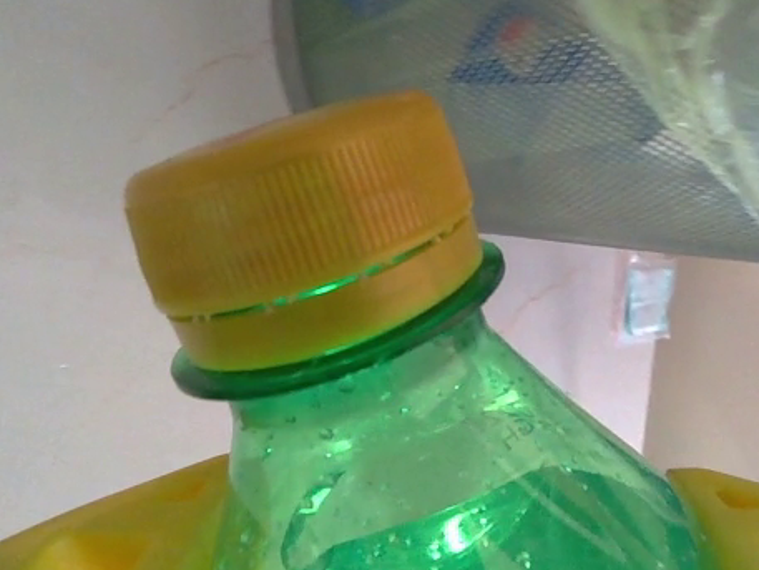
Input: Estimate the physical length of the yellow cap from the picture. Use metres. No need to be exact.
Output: 0.04 metres
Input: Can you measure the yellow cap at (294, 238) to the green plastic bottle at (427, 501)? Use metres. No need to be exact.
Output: 0.03 metres
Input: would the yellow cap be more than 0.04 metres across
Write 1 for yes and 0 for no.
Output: 0
